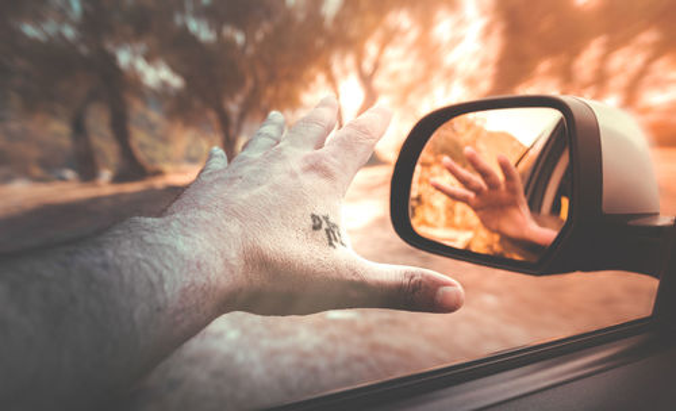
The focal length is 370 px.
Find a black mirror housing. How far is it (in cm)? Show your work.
Location: (594, 194)
Endpoints: (396, 166), (672, 221)
Span in the image = √((672 − 396)² + (221 − 166)²) = 281 px
True span ≈ 21.2 cm
Depth = focal length × true span ÷ span in the image = 370 × 21.2 ÷ 281 = 27.9 cm
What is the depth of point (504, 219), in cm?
37.1
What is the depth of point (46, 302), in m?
0.189
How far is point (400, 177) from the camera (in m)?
0.396
